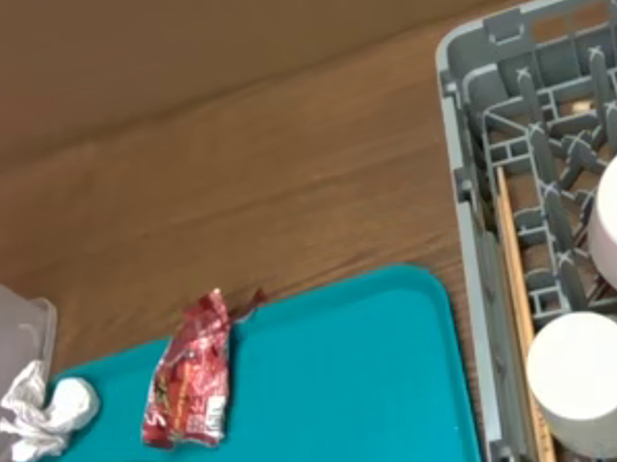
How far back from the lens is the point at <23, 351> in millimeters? 684 millimeters
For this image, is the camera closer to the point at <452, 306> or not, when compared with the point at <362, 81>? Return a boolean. true
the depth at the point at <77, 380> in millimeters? 622 millimeters
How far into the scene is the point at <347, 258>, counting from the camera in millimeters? 590 millimeters
